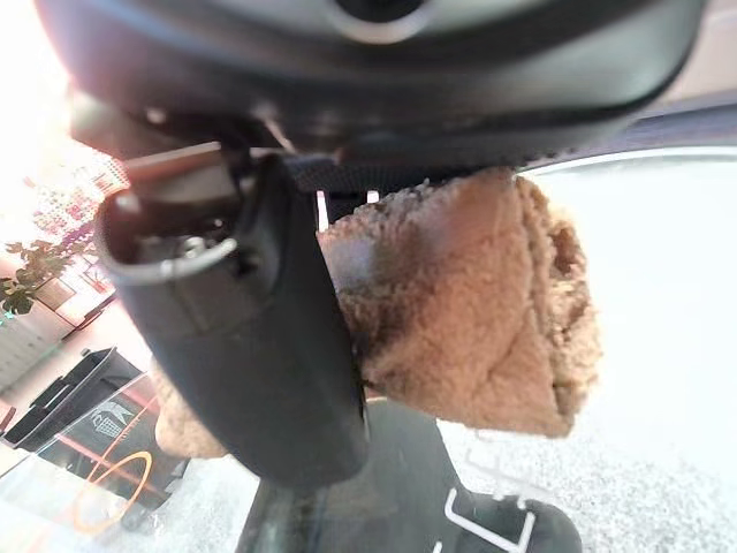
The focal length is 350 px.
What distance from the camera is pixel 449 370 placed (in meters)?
0.077

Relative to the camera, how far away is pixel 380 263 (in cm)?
8.2

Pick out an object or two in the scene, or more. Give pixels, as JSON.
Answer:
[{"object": "cloth", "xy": [484, 300]}]

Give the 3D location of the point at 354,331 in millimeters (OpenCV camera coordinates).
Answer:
(-3, 11, 86)

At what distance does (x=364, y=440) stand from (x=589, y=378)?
2.13 inches

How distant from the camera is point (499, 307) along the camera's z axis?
7.0 cm

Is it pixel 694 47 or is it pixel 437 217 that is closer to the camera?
pixel 694 47

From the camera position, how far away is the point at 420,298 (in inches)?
3.04

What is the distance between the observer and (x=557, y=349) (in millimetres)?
70

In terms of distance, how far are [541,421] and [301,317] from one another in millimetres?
53

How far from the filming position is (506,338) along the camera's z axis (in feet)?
0.232

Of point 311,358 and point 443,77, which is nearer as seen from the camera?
point 443,77

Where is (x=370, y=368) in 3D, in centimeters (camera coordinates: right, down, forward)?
(0.1, 2.0, 8.4)

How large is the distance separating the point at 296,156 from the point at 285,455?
6.5cm

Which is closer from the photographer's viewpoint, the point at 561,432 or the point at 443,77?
the point at 443,77

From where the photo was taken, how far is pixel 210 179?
5.5 centimetres

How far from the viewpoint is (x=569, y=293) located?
0.075 m
